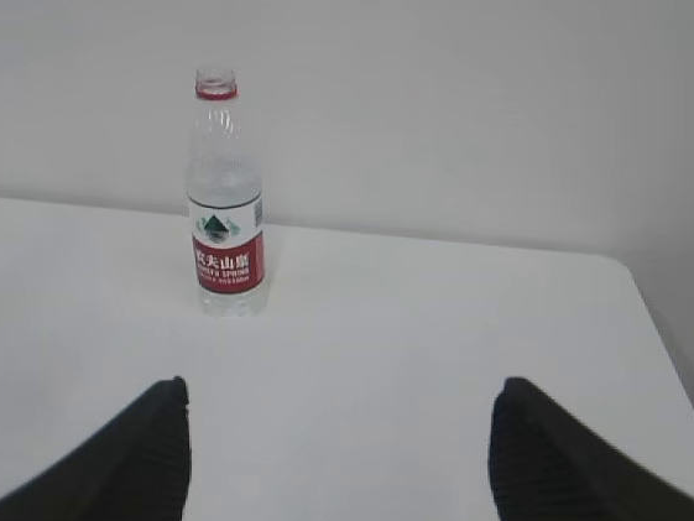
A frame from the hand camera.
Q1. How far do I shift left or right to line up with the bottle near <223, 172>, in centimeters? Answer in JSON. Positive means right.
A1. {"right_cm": -8.5}

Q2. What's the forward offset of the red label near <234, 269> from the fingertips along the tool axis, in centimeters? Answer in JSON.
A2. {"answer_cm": 39.0}

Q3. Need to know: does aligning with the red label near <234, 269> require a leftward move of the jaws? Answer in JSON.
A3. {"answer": true}

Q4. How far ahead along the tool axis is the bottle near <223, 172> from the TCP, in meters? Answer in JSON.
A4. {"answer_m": 0.384}

